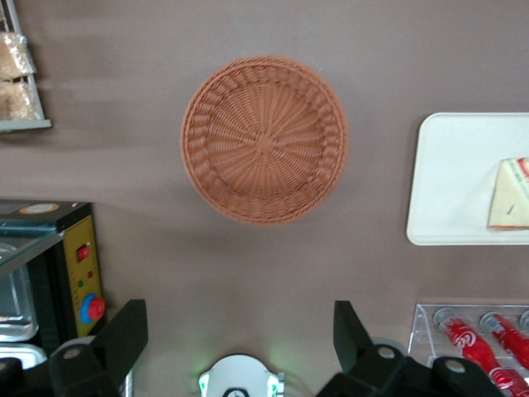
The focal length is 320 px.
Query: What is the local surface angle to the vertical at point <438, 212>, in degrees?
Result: 90 deg
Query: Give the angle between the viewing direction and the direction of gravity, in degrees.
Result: 15 deg
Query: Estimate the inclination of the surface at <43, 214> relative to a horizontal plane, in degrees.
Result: 89 deg
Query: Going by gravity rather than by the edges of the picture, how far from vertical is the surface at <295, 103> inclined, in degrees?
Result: 89 deg
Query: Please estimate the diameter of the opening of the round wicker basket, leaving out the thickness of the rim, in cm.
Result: 27.4 centimeters
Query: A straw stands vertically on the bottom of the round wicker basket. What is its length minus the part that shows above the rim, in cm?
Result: 4.6 centimeters
